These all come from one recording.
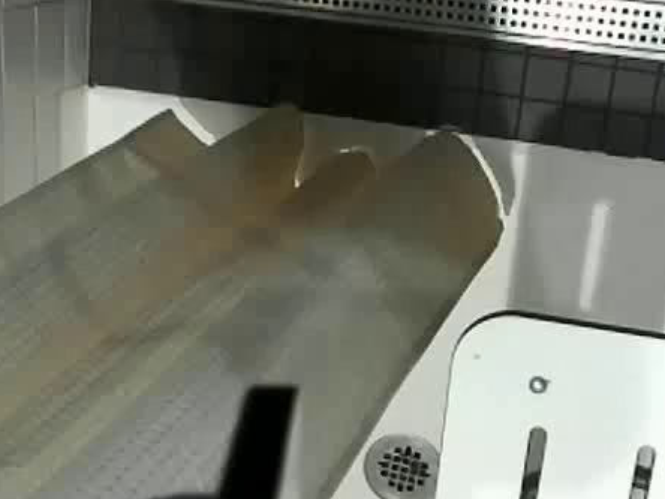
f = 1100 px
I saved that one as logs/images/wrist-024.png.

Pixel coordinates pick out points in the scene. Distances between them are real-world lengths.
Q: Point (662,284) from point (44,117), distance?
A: 0.77m
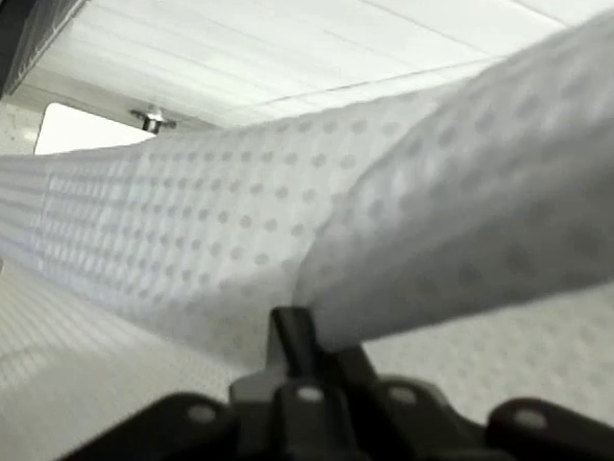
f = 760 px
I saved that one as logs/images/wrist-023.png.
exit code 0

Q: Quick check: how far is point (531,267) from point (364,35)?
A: 0.41m
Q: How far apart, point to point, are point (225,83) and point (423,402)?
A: 0.68m
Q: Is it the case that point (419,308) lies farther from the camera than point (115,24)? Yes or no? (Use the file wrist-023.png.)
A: No
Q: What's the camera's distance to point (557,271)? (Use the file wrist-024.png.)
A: 1.35m
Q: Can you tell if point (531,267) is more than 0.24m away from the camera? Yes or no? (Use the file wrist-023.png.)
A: No
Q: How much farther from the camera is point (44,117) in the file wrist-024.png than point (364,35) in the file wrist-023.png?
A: 0.82m
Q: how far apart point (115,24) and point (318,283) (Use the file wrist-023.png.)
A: 0.53m
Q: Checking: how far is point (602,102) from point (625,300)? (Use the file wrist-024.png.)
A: 0.25m
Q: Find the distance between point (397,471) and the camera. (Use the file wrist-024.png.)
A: 1.54m
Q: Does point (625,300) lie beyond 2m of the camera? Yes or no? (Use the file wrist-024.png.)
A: No
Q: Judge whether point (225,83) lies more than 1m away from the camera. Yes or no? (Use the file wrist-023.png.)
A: No
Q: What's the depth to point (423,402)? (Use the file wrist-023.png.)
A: 0.13m
